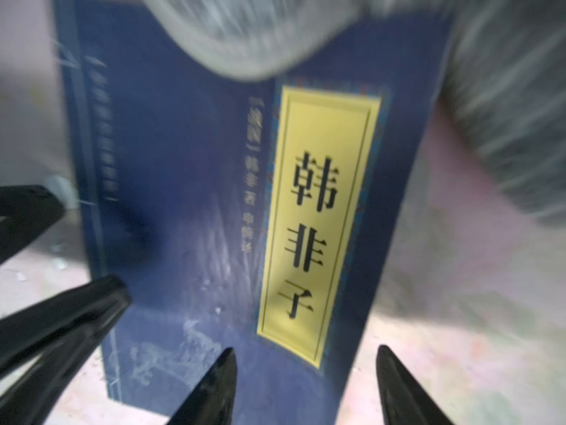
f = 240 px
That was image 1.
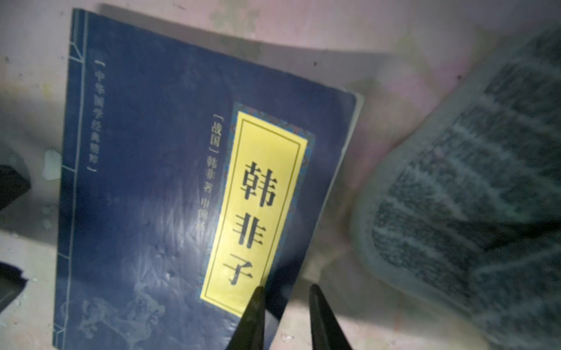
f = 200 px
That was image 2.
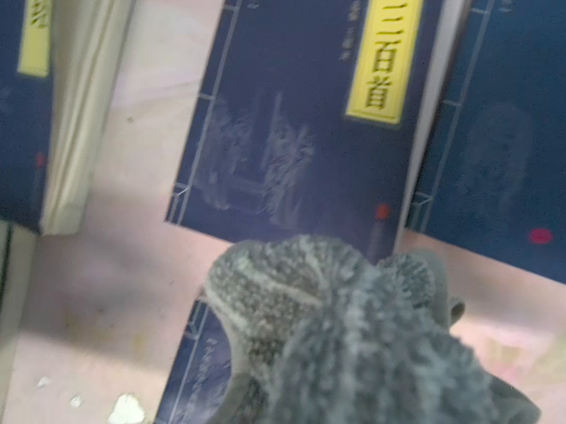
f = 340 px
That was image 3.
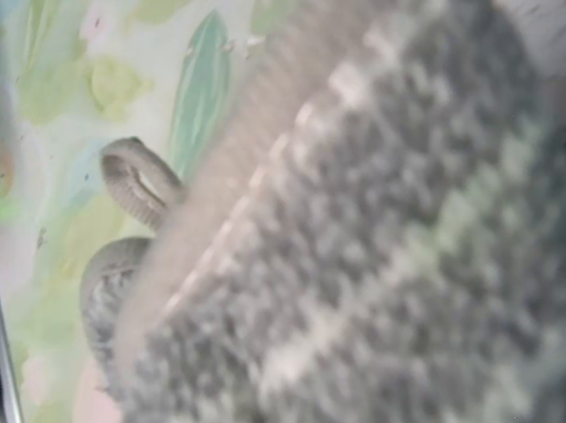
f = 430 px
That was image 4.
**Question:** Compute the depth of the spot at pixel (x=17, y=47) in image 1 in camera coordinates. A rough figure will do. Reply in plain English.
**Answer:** About 0.10 metres.

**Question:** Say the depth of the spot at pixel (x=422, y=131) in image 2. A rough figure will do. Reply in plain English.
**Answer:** It's roughly 0.08 metres from the lens.

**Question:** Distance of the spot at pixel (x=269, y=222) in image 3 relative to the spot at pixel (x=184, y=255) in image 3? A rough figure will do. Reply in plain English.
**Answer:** Around 0.06 metres.

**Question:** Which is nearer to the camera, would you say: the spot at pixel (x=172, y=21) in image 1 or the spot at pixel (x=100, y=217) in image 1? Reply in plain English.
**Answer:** That would be the spot at pixel (x=172, y=21) in image 1.

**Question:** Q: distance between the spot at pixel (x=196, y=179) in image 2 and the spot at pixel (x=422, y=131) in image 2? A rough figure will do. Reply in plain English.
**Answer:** The distance is about 0.10 metres.

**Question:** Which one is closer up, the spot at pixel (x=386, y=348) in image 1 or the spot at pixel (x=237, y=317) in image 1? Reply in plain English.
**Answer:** The spot at pixel (x=386, y=348) in image 1 is closer to the camera.

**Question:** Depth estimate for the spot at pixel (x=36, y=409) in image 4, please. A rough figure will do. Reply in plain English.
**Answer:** Around 0.19 metres.

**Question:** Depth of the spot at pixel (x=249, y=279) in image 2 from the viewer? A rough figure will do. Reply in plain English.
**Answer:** It's roughly 0.09 metres from the lens.

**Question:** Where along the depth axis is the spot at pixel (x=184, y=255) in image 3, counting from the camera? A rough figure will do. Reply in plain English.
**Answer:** Estimated at 0.22 metres.

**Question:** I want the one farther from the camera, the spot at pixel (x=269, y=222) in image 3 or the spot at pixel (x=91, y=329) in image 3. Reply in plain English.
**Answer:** The more distant is the spot at pixel (x=91, y=329) in image 3.

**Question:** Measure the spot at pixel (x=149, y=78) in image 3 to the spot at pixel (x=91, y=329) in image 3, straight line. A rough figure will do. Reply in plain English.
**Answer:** They're about 0.15 metres apart.

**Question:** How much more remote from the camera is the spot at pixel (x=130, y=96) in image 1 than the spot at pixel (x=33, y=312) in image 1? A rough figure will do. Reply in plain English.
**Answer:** Something like 0.02 metres.

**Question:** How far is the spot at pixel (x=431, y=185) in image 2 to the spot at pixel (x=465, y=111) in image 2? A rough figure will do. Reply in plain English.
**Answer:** Roughly 0.03 metres in a straight line.

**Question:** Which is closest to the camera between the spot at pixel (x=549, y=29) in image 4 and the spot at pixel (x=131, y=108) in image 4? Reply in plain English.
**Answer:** Closer: the spot at pixel (x=549, y=29) in image 4

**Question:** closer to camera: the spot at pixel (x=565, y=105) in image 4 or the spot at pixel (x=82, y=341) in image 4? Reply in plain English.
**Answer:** Closer: the spot at pixel (x=565, y=105) in image 4

